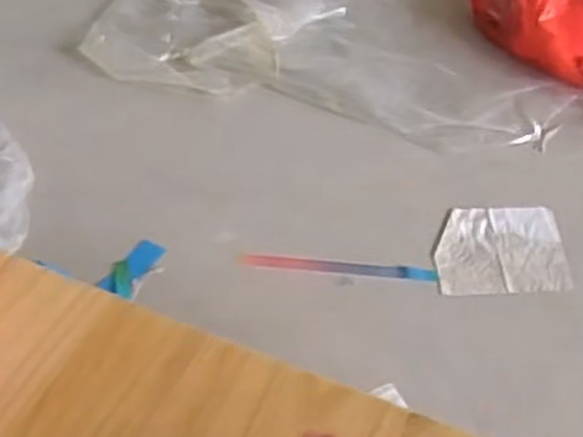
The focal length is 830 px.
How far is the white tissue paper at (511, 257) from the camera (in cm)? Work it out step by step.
Edge pixels: (432, 254), (564, 249)
Actual size ≈ 19.2 cm
Apparent size = sqrt((564 - 432)^2 + (254 - 249)^2) = 132 px
Depth = focal length * actual size / apparent size = 830 * 19.2 / 132 = 120.7 cm
